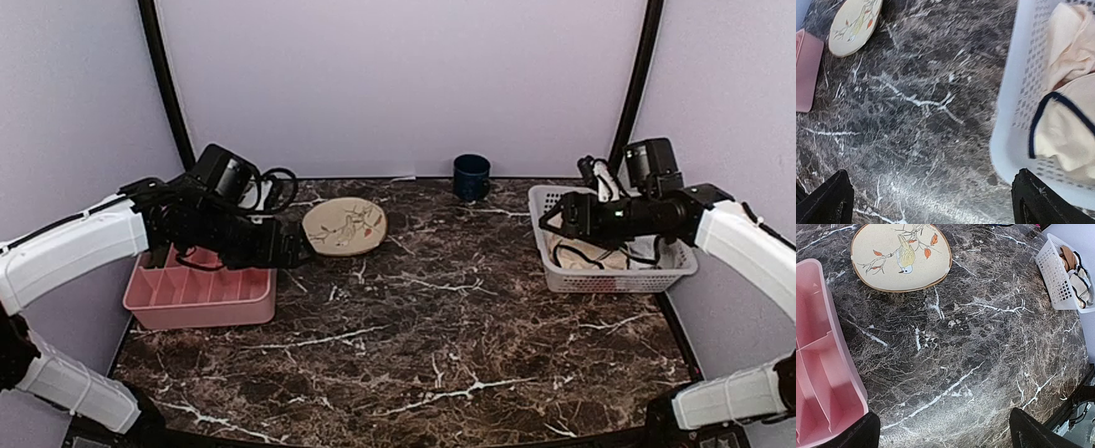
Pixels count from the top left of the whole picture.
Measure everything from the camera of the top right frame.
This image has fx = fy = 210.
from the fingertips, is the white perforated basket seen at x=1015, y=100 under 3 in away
no

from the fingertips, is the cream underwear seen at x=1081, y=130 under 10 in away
yes

